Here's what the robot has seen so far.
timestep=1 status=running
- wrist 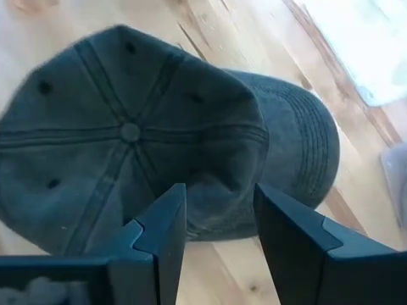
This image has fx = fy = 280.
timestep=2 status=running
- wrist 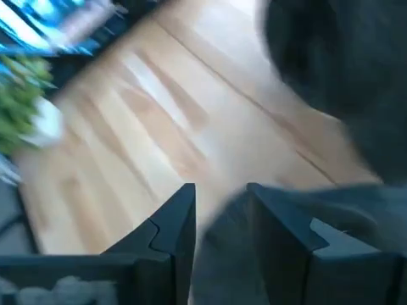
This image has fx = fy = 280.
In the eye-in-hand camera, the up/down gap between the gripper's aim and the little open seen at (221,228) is 0.118 m down.
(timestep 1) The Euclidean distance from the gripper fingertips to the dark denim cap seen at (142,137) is 0.113 m.
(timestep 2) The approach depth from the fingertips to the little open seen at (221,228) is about 0.142 m.
